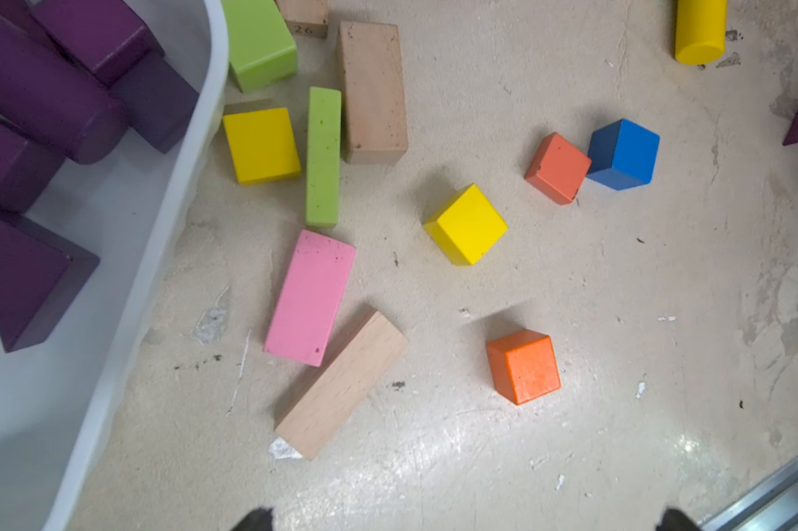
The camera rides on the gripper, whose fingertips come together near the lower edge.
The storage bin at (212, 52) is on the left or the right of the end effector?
Left.
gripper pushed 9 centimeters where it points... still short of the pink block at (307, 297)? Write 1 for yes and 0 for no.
1
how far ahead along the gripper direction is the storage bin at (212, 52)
12.2 centimeters.
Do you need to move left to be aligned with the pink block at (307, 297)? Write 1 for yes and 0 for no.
1
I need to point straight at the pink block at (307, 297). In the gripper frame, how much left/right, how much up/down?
Left by 7.9 centimeters / down by 2.5 centimeters.
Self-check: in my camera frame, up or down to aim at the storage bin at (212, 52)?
Up.
